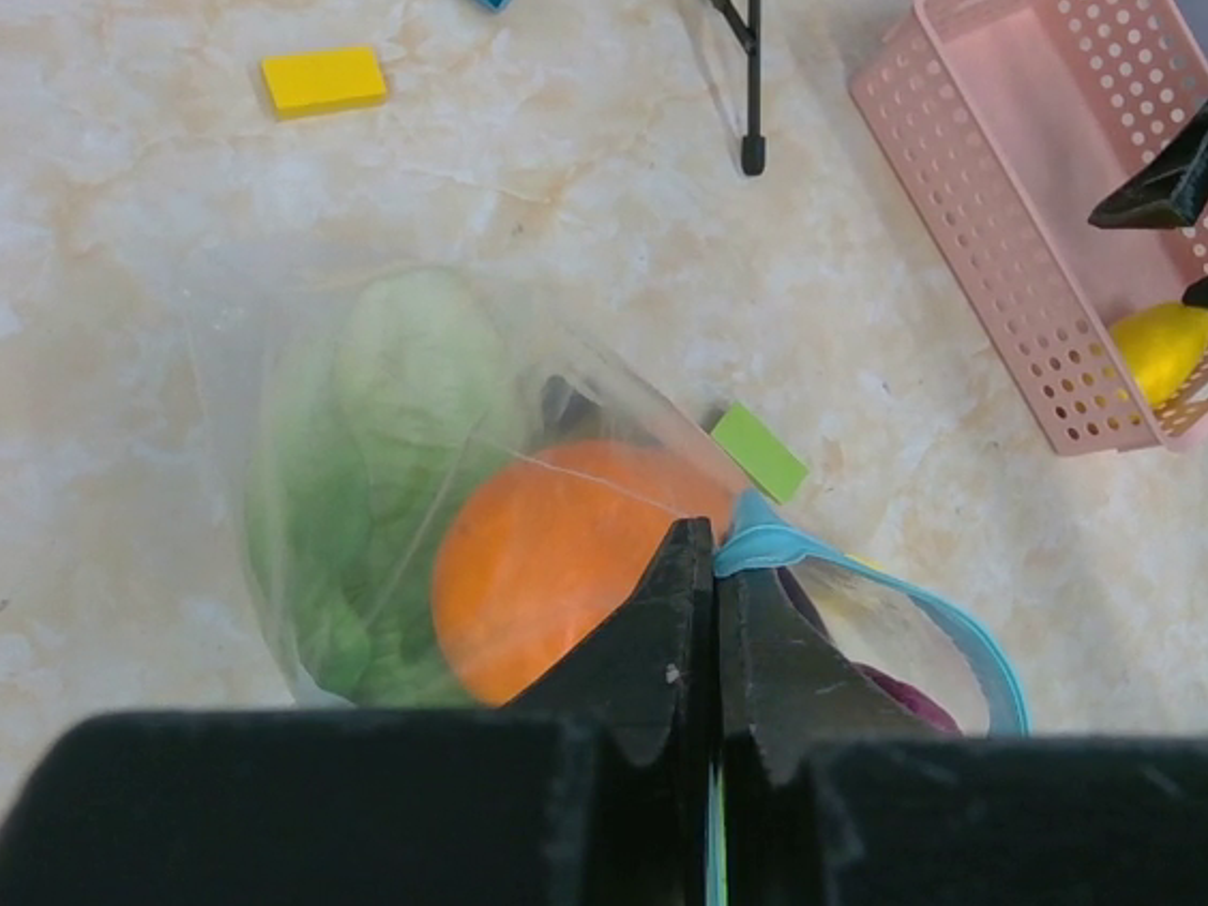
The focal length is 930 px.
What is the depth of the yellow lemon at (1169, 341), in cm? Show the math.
Real size ≈ 5.0 cm
Opposite edges: (1153, 306), (1186, 378)
Size in the image = √((1186 - 1153)² + (378 - 306)²) = 79 px
Distance = focal length × real size / size in the image = 930 × 5.0 / 79 = 58.9 cm
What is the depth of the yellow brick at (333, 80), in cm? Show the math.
Real size ≈ 4.9 cm
Opposite edges: (269, 90), (379, 74)
Size in the image = √((379 - 269)² + (90 - 74)²) = 111 px
Distance = focal length × real size / size in the image = 930 × 4.9 / 111 = 41.1 cm
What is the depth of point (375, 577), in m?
0.374
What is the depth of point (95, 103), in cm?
39.1
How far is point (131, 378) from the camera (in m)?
0.377
